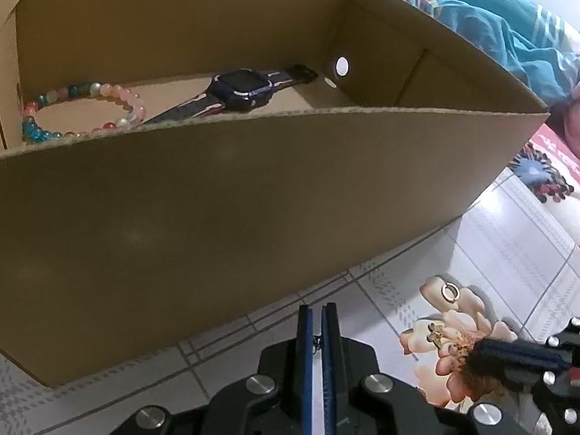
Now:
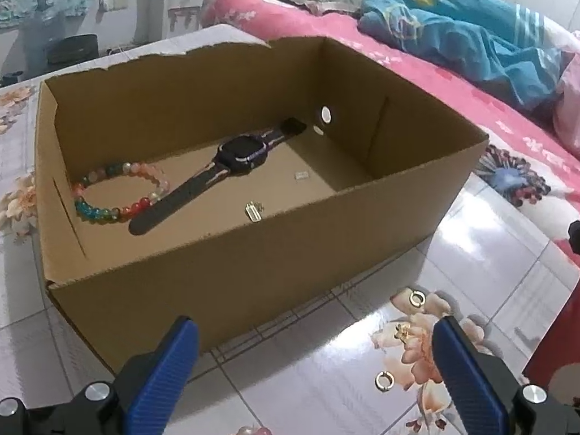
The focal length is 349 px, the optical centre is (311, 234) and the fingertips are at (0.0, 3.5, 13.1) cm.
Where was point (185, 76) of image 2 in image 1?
out of view
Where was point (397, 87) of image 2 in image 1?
[439, 37]
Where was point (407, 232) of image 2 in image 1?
[439, 207]
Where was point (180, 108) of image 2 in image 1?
[174, 24]
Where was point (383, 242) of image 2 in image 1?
[413, 215]
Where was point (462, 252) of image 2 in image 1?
[492, 241]
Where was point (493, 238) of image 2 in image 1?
[522, 231]
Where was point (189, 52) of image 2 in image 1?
out of view
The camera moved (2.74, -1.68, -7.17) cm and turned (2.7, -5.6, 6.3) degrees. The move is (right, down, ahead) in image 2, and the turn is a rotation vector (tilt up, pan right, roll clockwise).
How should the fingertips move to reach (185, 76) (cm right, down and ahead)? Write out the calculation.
Match in image 1: out of view, so can't triangulate
Depth by eye: about 28.4 cm
Right of the camera: about -11.6 cm
Down from the camera: about -14.6 cm
From the fingertips = (right, down, depth) - fingertips = (-11.6, -14.6, 28.4) - (0.0, 3.5, 13.1) = (-11.6, -18.1, 15.3) cm
Is that point where the fingertips would close? no
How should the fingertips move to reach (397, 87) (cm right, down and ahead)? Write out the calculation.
Match in image 1: (439, 37)
Lens distortion: too large to triangulate
Depth by eye: about 29.8 cm
Right of the camera: about 8.1 cm
Down from the camera: about -13.6 cm
From the fingertips = (right, down, depth) - fingertips = (8.1, -13.6, 29.8) - (0.0, 3.5, 13.1) = (8.1, -17.1, 16.7) cm
Is that point where the fingertips would close? no
